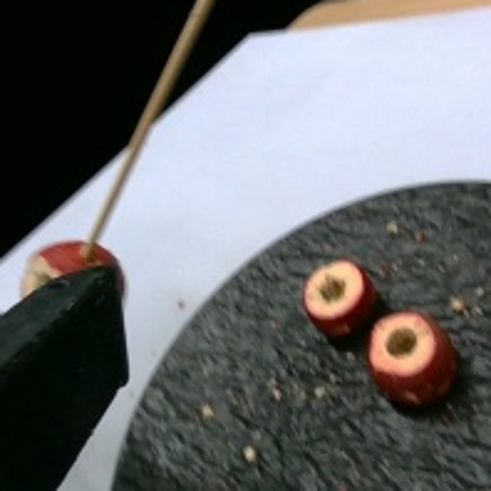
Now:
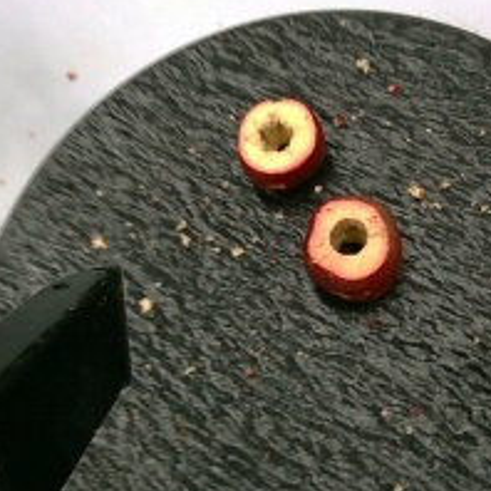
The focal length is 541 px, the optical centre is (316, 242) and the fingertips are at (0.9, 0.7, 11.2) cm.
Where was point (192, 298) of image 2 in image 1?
[287, 440]
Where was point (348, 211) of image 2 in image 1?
[396, 322]
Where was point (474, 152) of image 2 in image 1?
out of view
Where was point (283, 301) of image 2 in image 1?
[365, 422]
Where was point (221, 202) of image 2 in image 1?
[302, 357]
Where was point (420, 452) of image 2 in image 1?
out of view
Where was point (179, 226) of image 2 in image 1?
[271, 385]
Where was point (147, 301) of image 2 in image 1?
[250, 449]
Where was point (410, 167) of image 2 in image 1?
[448, 289]
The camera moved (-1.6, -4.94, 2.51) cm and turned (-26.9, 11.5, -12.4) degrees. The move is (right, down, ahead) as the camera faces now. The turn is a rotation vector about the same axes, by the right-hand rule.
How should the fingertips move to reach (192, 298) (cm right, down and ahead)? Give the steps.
In image 1: (287, 440)
Lens distortion: small
With the camera's turn undone = (287, 440) rotated by (26.9, -11.5, 12.4) degrees = (164, 158)
Disparity in y = 158 - 298 = -140 px
Pixels from centre = 158 - 242 = -84 px
Depth = (focal length * move down - pixels from centre * move ahead) / disparity = (541 * (-4.94) - (-84) * 2.51) / (-140) = (-2672.54 - (-210.84)) / (-140) = -2461.7 / (-140) = 17.6 cm
Right of the camera = (x - centre x) * depth / focal length = (192 - 316) * 17.6 / 541 = -4.0 cm
Down from the camera = (y - centre y) * depth / focal length = (298 - 242) * 17.6 / 541 = 1.8 cm
Offset = (right, down, depth) - fingertips = (-4.0, 1.8, 17.6) - (0.9, 0.7, 11.2) = (-4.9, 1.1, 6.4) cm
Between the fingers? no
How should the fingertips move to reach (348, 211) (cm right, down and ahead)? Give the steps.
In image 1: (396, 322)
Lens distortion: small
With the camera's turn undone = (396, 322) rotated by (26.9, -11.5, 12.4) degrees = (296, 67)
Disparity in y = 67 - 211 = -144 px
Pixels from centre = 67 - 242 = -175 px
Depth = (focal length * move down - pixels from centre * move ahead) / disparity = (541 * (-4.94) - (-175) * 2.51) / (-144) = (-2672.54 - (-439.25)) / (-144) = -2233.29 / (-144) = 15.5 cm
Right of the camera = (x - centre x) * depth / focal length = (348 - 316) * 15.5 / 541 = 0.9 cm
Down from the camera = (y - centre y) * depth / focal length = (211 - 242) * 15.5 / 541 = -0.9 cm
Offset = (right, down, depth) - fingertips = (0.9, -0.9, 15.5) - (0.9, 0.7, 11.2) = (0.0, -1.6, 4.3) cm
Between the fingers? no
